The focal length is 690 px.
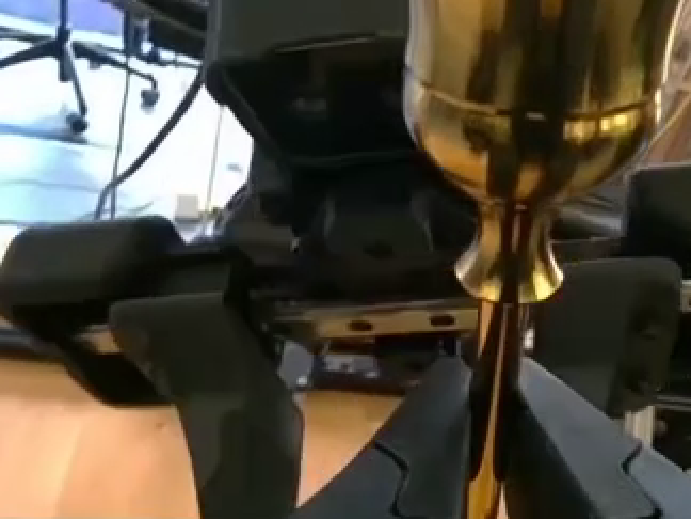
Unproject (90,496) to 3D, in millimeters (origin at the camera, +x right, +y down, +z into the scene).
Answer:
(-183, 171, 516)

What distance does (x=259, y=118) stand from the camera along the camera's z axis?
5.71 inches

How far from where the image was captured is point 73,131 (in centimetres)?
258.1

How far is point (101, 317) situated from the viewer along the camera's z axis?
0.173 m

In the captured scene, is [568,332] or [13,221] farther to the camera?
[13,221]

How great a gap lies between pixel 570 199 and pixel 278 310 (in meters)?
0.106

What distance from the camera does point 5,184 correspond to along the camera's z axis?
2.220m

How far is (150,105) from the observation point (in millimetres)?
2858

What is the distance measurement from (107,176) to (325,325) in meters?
2.366

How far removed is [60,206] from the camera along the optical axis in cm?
219.4

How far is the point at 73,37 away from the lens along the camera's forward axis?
9.130 ft

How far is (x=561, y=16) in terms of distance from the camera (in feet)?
0.221

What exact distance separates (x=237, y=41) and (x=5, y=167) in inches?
95.20

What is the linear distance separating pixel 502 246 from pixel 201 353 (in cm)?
9.0

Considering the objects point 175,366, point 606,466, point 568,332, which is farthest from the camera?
point 175,366

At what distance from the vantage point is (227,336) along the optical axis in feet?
0.507

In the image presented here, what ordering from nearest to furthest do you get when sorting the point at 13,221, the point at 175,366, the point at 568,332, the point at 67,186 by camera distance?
the point at 568,332 < the point at 175,366 < the point at 13,221 < the point at 67,186

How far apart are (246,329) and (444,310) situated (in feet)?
0.156

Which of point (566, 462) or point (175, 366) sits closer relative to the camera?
point (566, 462)

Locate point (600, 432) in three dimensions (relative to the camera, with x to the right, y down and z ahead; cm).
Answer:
(2.9, 1.9, 7.5)

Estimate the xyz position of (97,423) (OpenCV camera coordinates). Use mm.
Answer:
(-195, 131, 567)

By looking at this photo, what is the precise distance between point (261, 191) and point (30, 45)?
2913mm

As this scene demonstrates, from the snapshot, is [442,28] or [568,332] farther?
[568,332]
